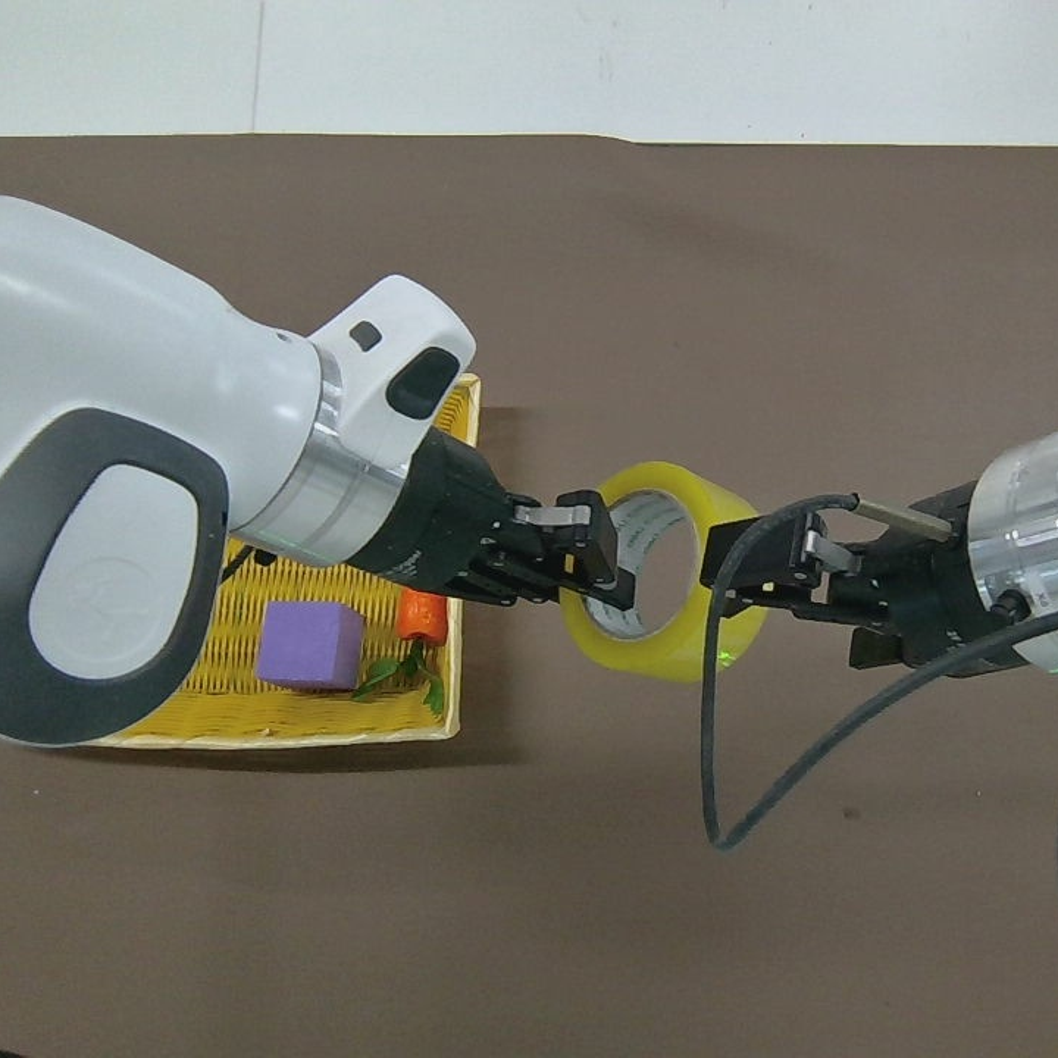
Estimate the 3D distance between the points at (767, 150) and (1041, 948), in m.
0.74
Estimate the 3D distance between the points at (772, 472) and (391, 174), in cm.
44.6
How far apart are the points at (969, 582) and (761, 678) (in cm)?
49.9
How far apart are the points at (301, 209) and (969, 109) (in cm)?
62.5
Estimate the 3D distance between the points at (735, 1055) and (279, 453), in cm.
66.3
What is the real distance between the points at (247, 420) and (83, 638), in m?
0.10
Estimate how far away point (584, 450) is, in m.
0.89
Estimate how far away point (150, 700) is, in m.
0.35
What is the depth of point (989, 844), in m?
0.85
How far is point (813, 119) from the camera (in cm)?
93.9
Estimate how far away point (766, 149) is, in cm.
93.6
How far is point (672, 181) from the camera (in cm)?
92.2
